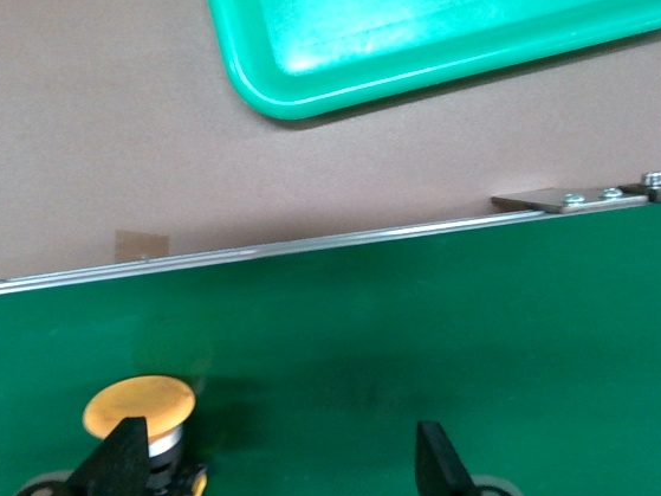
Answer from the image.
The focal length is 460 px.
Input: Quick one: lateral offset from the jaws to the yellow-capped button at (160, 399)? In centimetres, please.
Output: 4.9 centimetres to the left.
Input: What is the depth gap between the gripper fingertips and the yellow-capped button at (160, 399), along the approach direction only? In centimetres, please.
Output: Something like 1.3 centimetres.
